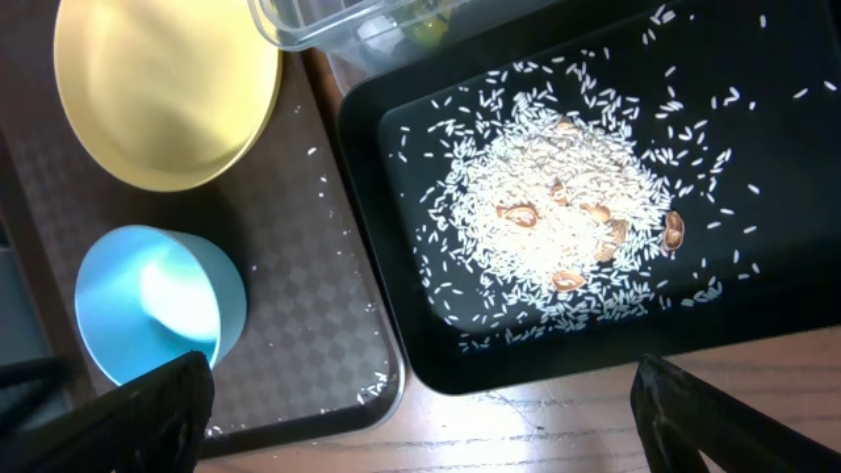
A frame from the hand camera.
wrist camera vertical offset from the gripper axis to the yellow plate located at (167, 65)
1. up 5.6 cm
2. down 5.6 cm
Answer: 1. up 5.6 cm
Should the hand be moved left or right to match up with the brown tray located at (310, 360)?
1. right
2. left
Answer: 2. left
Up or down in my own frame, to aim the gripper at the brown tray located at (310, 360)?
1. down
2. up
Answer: 1. down
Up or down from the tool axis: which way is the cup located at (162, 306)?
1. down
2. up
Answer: 1. down
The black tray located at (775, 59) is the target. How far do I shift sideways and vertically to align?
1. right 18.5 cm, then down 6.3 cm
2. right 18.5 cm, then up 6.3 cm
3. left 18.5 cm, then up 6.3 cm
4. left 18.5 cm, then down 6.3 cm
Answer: 2. right 18.5 cm, then up 6.3 cm
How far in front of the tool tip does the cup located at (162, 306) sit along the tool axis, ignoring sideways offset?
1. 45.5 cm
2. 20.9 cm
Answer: 2. 20.9 cm
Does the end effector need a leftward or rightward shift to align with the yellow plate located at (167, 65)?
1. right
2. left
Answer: 2. left
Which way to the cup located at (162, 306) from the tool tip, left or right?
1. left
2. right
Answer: 1. left
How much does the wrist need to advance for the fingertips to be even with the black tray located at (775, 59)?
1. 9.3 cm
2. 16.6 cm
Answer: 2. 16.6 cm
